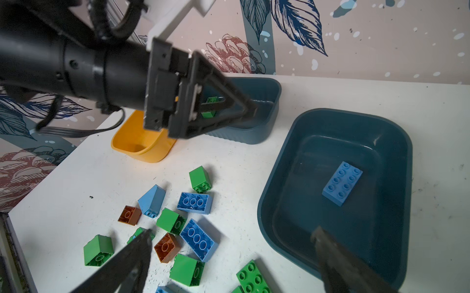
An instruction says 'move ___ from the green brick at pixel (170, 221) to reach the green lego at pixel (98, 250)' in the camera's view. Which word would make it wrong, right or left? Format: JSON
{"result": "right"}
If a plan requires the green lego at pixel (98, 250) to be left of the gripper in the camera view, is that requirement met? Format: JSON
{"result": "yes"}
